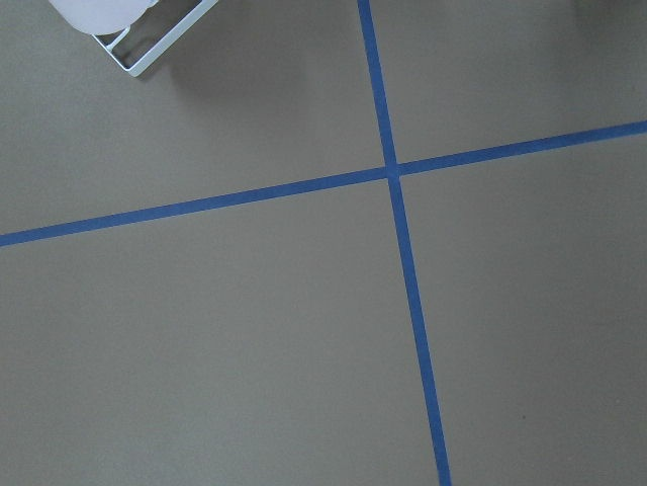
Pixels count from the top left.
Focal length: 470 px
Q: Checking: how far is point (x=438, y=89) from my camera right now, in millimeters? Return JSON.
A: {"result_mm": 399}
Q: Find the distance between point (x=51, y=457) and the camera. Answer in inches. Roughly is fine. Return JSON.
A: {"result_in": 17}
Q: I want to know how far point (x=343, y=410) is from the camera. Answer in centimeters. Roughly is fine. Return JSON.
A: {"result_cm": 41}
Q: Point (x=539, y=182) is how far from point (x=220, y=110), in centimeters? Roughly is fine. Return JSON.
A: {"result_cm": 28}
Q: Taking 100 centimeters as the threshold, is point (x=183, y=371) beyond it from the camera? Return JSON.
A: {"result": false}
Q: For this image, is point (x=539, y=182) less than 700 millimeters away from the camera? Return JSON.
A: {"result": true}
